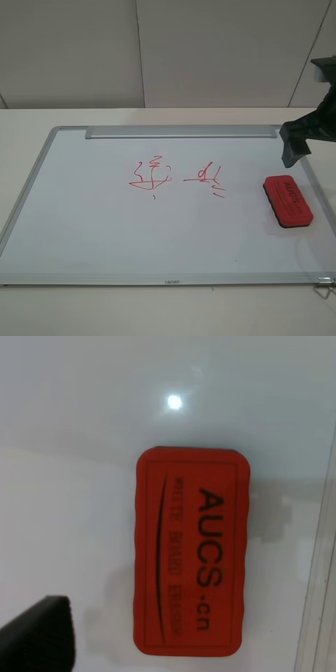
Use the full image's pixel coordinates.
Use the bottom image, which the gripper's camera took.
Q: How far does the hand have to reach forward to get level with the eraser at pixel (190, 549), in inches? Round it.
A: 4 in ahead.
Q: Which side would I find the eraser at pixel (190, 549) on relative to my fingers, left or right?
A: From what I can see, left.
